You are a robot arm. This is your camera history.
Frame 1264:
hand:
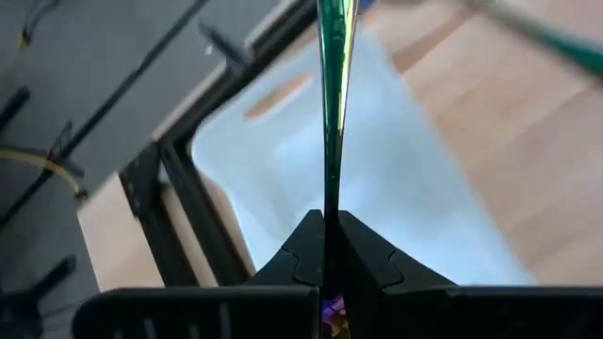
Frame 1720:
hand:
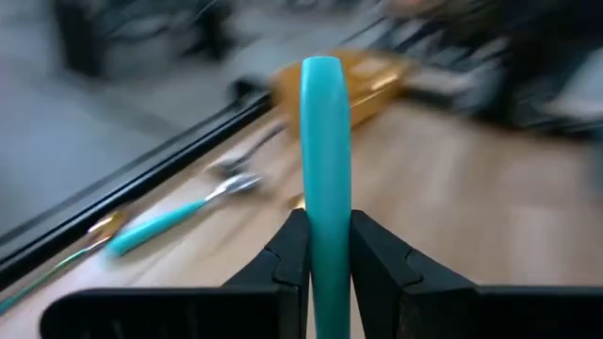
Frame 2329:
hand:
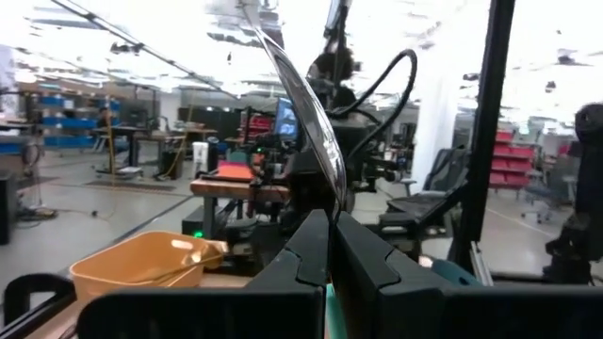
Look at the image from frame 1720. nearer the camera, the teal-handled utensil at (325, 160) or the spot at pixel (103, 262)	The teal-handled utensil at (325, 160).
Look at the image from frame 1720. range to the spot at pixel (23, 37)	2763 mm.
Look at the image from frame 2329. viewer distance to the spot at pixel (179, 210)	3800 mm.
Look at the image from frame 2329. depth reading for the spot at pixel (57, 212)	3404 mm.
